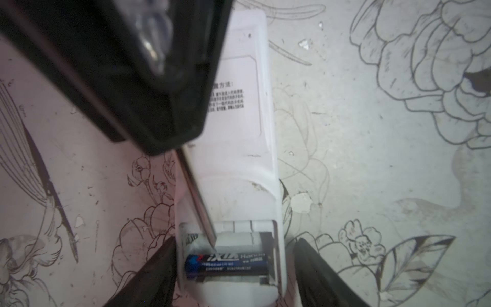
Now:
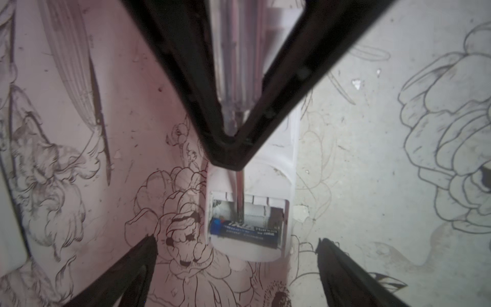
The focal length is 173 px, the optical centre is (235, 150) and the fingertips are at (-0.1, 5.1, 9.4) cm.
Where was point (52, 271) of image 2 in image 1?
out of view
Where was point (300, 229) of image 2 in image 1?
[309, 222]
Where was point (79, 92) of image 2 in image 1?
[20, 168]
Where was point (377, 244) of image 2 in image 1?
[400, 203]
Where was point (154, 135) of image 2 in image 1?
[113, 183]
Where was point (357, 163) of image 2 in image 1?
[339, 122]
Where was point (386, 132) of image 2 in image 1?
[353, 78]
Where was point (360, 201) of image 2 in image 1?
[360, 161]
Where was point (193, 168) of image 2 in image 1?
[167, 202]
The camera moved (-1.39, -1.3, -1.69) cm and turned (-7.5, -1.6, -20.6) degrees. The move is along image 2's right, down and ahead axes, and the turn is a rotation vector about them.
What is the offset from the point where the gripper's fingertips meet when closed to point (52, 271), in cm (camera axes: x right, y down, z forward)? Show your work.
Match in image 1: out of view, so can't triangulate
Estimated depth ≈ 15.0 cm
Right of the camera ≈ -16.0 cm
Down from the camera ≈ 9.9 cm
Offset = (right, down, depth) − fingertips = (-16.0, 9.9, 15.0) − (-0.1, 5.1, 9.4) = (-15.9, 4.8, 5.6) cm
Between the fingers? no
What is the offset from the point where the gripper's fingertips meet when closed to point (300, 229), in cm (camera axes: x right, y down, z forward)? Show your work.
Match in image 1: (309, 222)
Lens distortion: small, but non-square pixels can throw off triangulation
Estimated depth ≈ 12.0 cm
Right of the camera ≈ 4.5 cm
Down from the camera ≈ 5.2 cm
Offset = (right, down, depth) − fingertips = (4.5, 5.2, 12.0) − (-0.1, 5.1, 9.4) = (4.6, 0.1, 2.6) cm
Between the fingers? no
